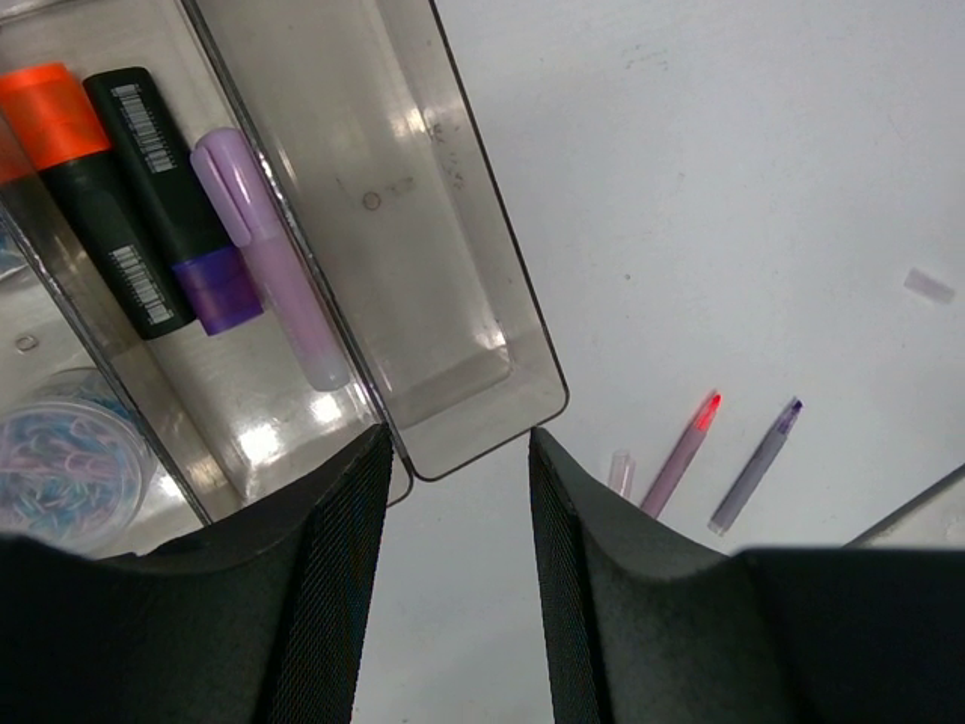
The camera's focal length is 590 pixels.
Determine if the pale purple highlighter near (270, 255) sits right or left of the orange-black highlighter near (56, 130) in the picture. Right
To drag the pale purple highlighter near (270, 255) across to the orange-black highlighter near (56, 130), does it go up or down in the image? Up
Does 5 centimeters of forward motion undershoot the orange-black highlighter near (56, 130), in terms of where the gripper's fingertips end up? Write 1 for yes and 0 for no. 1
